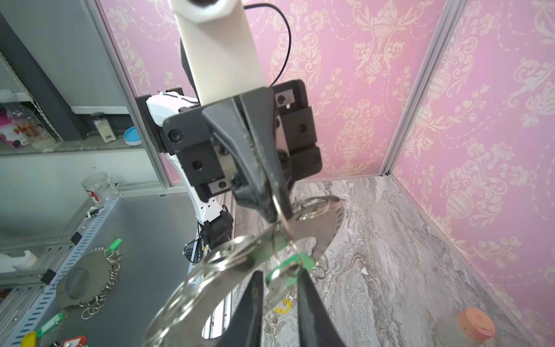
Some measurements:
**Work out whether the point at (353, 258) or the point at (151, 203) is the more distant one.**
the point at (151, 203)

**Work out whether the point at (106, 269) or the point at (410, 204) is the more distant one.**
the point at (410, 204)

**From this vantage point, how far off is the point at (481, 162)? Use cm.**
around 57.0 cm

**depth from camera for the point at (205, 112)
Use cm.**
around 11.4 cm

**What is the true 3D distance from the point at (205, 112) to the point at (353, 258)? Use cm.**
around 64.0 cm

